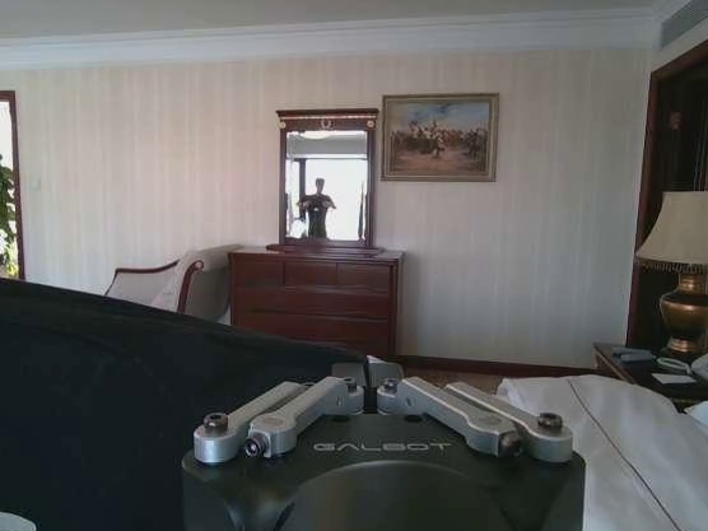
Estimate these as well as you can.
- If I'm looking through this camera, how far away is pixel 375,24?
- 11.1 feet
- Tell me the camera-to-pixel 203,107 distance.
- 12.1 feet
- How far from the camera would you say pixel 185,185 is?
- 12.5 feet
